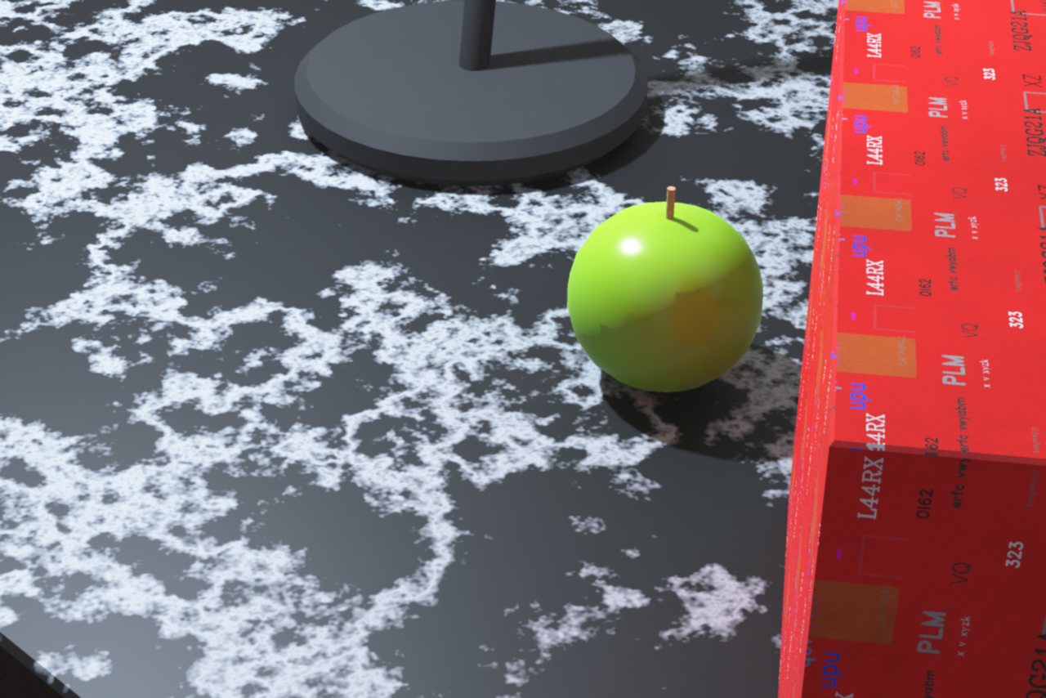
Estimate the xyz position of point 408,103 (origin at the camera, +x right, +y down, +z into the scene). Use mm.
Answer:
(-43, -92, 800)

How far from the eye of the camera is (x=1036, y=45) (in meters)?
0.49

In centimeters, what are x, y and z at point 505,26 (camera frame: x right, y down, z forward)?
(-0.7, -12.9, 85.9)

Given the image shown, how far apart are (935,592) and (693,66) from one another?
0.52 metres

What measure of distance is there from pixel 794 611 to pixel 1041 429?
122 mm

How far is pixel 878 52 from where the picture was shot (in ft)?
1.60

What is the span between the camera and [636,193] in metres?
0.78

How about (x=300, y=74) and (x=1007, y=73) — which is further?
(x=300, y=74)

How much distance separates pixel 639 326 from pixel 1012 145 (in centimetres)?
20.4

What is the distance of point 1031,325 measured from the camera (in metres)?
0.39

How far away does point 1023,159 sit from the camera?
0.45 meters

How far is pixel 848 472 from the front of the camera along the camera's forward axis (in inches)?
14.24

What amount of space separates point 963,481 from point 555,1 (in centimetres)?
59.5

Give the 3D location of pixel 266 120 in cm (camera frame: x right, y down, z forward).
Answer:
(-9.9, -8.8, 82.7)

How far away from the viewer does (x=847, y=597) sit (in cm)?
37.6

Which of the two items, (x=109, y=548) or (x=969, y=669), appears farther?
(x=109, y=548)

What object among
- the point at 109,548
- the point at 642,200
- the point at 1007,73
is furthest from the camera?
the point at 642,200

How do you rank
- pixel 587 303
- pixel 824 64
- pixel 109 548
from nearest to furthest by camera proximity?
pixel 109 548, pixel 587 303, pixel 824 64

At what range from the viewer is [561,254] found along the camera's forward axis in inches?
29.28

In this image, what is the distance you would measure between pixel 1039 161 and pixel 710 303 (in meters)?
0.20

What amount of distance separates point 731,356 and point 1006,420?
28.9cm

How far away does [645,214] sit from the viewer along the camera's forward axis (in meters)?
0.66
